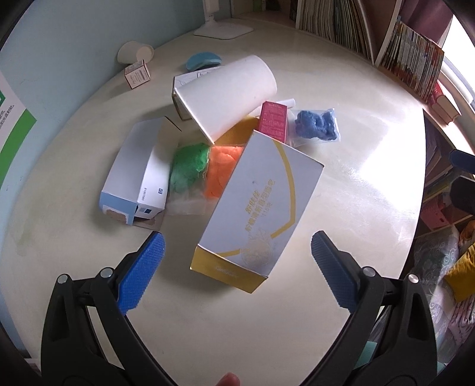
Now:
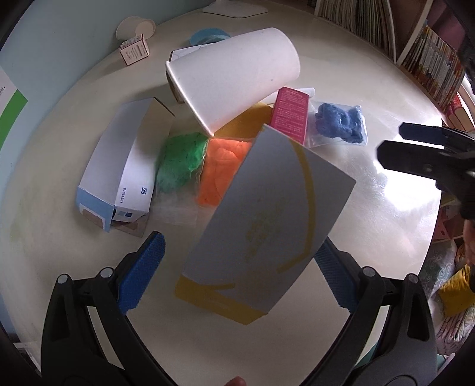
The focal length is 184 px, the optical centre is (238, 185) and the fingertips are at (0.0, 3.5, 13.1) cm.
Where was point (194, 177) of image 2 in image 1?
[201, 176]
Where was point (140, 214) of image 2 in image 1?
[158, 211]
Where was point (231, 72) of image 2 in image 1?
[225, 94]
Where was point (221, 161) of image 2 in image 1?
[221, 163]
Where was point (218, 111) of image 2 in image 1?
[217, 124]
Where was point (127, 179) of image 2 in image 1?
[147, 181]
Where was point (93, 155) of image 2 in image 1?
[113, 165]
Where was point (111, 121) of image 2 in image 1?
[127, 138]
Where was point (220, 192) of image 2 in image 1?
[223, 186]
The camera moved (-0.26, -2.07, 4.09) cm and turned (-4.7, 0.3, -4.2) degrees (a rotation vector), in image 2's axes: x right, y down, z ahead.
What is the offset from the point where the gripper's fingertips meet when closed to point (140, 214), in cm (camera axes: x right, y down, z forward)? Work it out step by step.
Same point in image 1: (158, 211)
Lens distortion: too large to triangulate
Depth: about 14.7 cm
Right of the camera: about -8.8 cm
Down from the camera: about 2.6 cm
Offset = (right, down, depth) - fingertips = (-8.8, 2.6, 14.7) - (0.0, 3.5, 13.1) = (-8.8, -0.9, 1.6) cm
Between the fingers? no
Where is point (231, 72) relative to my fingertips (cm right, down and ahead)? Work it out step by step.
Same point in image 1: (225, 94)
Lens distortion: too large to triangulate
Depth: about 11.5 cm
Right of the camera: about -0.5 cm
Down from the camera: about -8.2 cm
Offset = (right, down, depth) - fingertips = (-0.5, -8.2, 11.5) - (0.0, 3.5, 13.1) = (-0.5, -11.7, -1.6) cm
Between the fingers? no
